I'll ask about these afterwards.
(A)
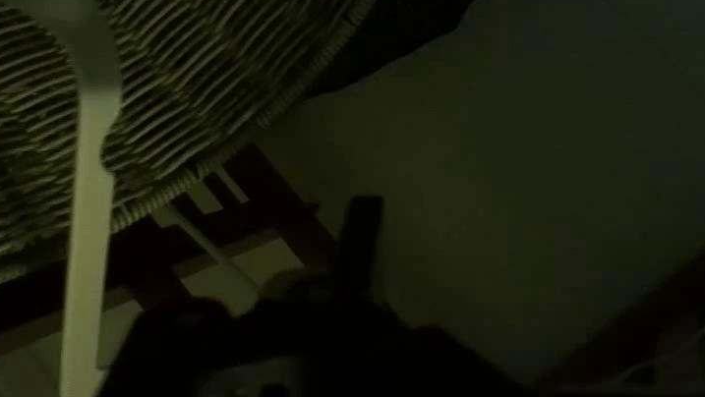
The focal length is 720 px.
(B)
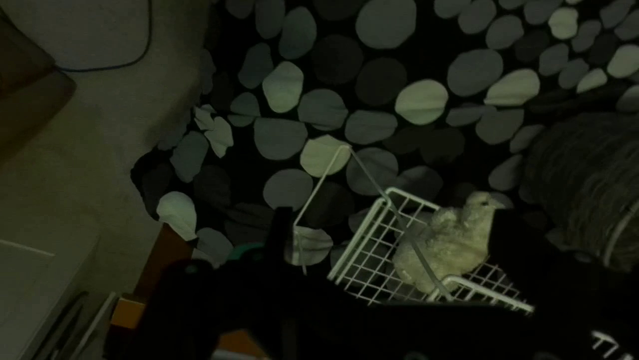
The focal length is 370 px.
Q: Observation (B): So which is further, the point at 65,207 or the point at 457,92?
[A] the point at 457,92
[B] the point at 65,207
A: [B]
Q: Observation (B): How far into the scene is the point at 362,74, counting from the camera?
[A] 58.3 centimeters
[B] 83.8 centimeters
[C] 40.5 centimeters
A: [A]
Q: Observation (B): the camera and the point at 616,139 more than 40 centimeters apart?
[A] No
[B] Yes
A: [B]
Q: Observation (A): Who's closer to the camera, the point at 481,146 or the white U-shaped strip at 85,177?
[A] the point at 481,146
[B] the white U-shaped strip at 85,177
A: [B]
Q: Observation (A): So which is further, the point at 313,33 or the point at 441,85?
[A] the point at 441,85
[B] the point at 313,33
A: [A]
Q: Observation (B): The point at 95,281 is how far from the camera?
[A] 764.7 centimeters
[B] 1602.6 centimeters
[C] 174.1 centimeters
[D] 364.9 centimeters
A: [C]
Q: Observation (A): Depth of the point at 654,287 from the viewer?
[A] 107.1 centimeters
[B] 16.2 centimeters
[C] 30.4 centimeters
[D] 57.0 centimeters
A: [A]
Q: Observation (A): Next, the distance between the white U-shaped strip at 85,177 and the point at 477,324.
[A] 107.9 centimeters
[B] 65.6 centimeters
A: [A]
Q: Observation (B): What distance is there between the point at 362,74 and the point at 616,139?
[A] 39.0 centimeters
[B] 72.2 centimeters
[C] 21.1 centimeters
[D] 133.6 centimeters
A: [A]
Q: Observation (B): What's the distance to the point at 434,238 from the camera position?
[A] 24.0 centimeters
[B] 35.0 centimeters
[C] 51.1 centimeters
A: [C]
